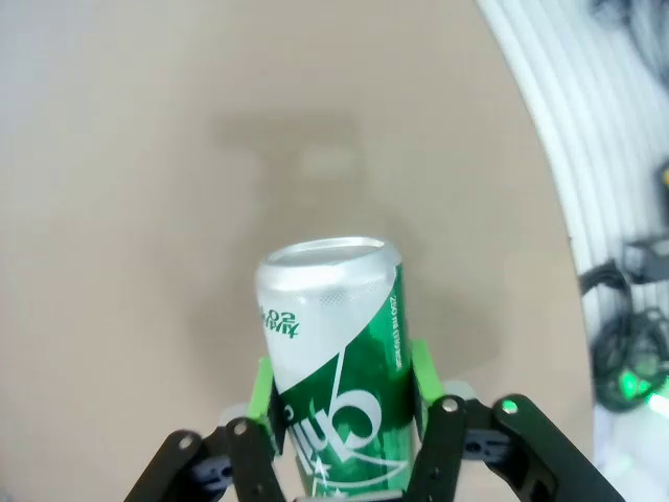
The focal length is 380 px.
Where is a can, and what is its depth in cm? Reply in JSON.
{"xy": [330, 300], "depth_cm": 11.1}
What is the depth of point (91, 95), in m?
0.165
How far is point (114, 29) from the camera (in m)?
0.158
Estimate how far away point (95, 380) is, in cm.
19.9
